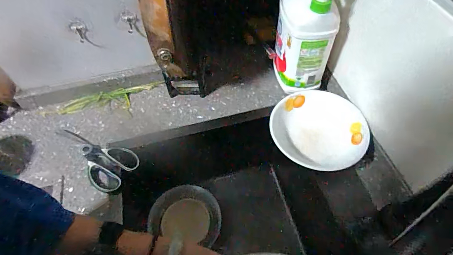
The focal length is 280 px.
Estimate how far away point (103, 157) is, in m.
0.546
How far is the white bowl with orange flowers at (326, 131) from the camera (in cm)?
53.8
